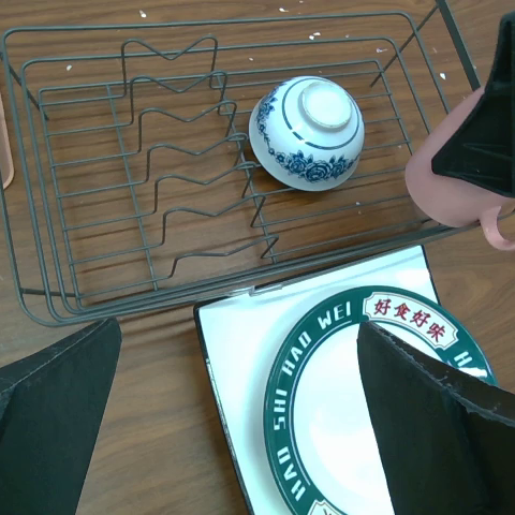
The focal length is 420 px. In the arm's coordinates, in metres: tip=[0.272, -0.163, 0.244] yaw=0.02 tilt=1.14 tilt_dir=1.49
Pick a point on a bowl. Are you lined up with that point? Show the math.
Bowl: pixel (307, 129)
Spot straight below the gripper: (190, 363)
Gap right in the image ~ 0.089 m
Gap up in the image ~ 0.199 m
Image right, in the arm's axes = (cos(yaw), sin(yaw)) = (cos(0.02), sin(0.02)) = (1.000, 0.020)
Image up, in the arm's axes = (-sin(yaw), cos(yaw)) = (-0.020, 1.000)
Move = gap right * image right + gap up * image up = 0.089 * (1.000, 0.020) + 0.199 * (-0.020, 1.000) = (0.085, 0.201) m
Goal = tip + move = (0.272, -0.163) + (0.085, 0.201) = (0.357, 0.038) m
Length of the move = sqrt(0.085**2 + 0.201**2) = 0.218 m
Lined up (within 0.02 m)? 0.218 >= 0.02, so no
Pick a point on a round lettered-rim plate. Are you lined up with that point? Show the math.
Round lettered-rim plate: pixel (321, 445)
Spot straight below the gripper: (190, 363)
Gap right in the image ~ 0.094 m
Gap up in the image ~ -0.062 m
Image right, in the arm's axes = (cos(yaw), sin(yaw)) = (cos(0.02), sin(0.02)) = (1.000, 0.020)
Image up, in the arm's axes = (-sin(yaw), cos(yaw)) = (-0.020, 1.000)
Move = gap right * image right + gap up * image up = 0.094 * (1.000, 0.020) + (-0.062) * (-0.020, 1.000) = (0.095, -0.060) m
Goal = tip + move = (0.272, -0.163) + (0.095, -0.060) = (0.367, -0.223) m
Length of the move = sqrt(0.095**2 + (-0.060)**2) = 0.112 m
Lined up (within 0.02 m)? 0.112 >= 0.02, so no
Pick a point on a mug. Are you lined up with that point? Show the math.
Mug: pixel (454, 203)
Spot straight below the gripper: (190, 363)
Gap right in the image ~ 0.187 m
Gap up in the image ~ 0.115 m
Image right, in the arm's axes = (cos(yaw), sin(yaw)) = (cos(0.02), sin(0.02)) = (1.000, 0.020)
Image up, in the arm's axes = (-sin(yaw), cos(yaw)) = (-0.020, 1.000)
Move = gap right * image right + gap up * image up = 0.187 * (1.000, 0.020) + 0.115 * (-0.020, 1.000) = (0.185, 0.119) m
Goal = tip + move = (0.272, -0.163) + (0.185, 0.119) = (0.457, -0.044) m
Length of the move = sqrt(0.185**2 + 0.119**2) = 0.220 m
Lined up (within 0.02 m)? 0.220 >= 0.02, so no
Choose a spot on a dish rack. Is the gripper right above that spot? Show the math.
Dish rack: pixel (149, 199)
Spot straight below the gripper: (190, 363)
Gap right in the image ~ -0.045 m
Gap up in the image ~ 0.152 m
Image right, in the arm's axes = (cos(yaw), sin(yaw)) = (cos(0.02), sin(0.02)) = (1.000, 0.020)
Image up, in the arm's axes = (-sin(yaw), cos(yaw)) = (-0.020, 1.000)
Move = gap right * image right + gap up * image up = -0.045 * (1.000, 0.020) + 0.152 * (-0.020, 1.000) = (-0.048, 0.151) m
Goal = tip + move = (0.272, -0.163) + (-0.048, 0.151) = (0.224, -0.012) m
Length of the move = sqrt((-0.048)**2 + 0.151**2) = 0.158 m
Lined up (within 0.02 m)? 0.158 >= 0.02, so no
